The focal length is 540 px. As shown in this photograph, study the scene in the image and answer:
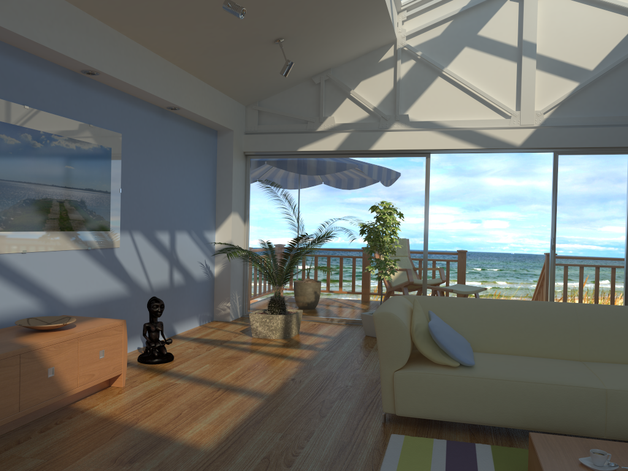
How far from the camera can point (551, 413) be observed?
2830mm

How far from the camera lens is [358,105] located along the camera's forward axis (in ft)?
20.6

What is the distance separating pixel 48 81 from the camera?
3673 mm

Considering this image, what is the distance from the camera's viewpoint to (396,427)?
306cm

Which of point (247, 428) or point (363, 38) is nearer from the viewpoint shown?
point (247, 428)

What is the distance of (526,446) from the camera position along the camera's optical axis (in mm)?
2842

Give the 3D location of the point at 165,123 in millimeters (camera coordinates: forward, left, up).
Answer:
(5159, 1411, 1062)

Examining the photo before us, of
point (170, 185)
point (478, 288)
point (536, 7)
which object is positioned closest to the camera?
point (170, 185)

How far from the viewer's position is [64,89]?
12.6 feet

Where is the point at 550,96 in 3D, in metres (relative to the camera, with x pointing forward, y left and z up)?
(5.76, -2.50, 1.47)

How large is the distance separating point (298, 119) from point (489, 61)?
2.22m

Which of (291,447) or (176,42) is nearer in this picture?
(291,447)

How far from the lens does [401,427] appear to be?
10.1 ft

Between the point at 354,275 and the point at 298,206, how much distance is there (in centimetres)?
104

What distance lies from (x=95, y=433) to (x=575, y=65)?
5.58 meters

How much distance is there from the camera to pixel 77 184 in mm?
3976

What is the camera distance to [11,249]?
340 cm

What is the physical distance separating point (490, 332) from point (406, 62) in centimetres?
367

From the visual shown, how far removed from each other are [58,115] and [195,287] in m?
2.55

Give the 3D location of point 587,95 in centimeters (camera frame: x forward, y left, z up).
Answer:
(567, -286, 146)

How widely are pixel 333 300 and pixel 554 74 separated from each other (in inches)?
136

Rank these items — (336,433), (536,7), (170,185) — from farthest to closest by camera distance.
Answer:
(536,7), (170,185), (336,433)

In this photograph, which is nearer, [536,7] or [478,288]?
[536,7]
